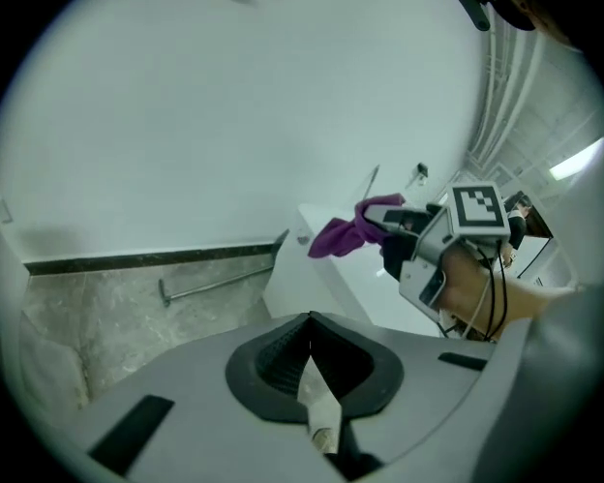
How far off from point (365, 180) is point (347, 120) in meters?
0.48

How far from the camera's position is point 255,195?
0.58m

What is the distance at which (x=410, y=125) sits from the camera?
2.122ft

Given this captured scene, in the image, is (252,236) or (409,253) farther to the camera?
(252,236)

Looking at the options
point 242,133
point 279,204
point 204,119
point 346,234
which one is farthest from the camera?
point 279,204

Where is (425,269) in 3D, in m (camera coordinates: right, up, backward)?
(0.132, -0.031, -0.128)

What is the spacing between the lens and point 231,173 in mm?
457

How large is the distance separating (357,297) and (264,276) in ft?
2.02

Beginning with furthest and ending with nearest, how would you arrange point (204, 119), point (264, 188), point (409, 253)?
point (264, 188) > point (204, 119) > point (409, 253)

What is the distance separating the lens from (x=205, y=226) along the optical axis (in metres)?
0.56

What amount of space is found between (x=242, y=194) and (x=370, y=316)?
0.59 metres

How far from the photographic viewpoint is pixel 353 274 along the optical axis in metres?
0.36

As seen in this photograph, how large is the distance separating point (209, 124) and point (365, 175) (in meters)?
0.87

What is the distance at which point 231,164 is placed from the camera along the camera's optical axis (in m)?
0.43

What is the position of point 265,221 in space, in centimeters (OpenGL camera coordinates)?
(-18.6, 10.4, -73.7)

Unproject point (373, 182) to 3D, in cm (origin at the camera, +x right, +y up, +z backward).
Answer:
(51.2, 42.6, -95.2)

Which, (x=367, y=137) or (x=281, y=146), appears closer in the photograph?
(x=281, y=146)

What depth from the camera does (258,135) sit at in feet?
1.31

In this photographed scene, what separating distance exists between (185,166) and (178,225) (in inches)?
9.60

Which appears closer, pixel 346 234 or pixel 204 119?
pixel 346 234

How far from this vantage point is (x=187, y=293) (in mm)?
532

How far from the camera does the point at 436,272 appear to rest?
120 mm

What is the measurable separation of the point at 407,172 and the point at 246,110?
4.626 ft
